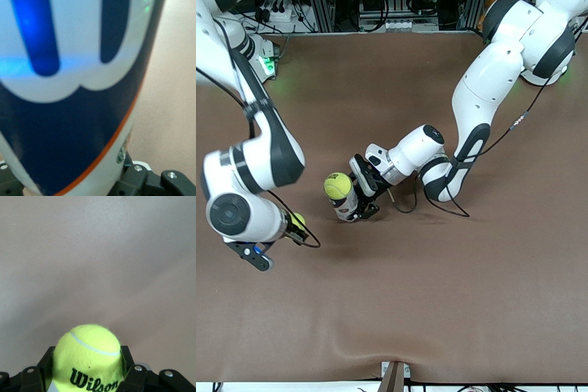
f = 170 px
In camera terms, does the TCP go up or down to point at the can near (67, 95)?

Needs to go up.

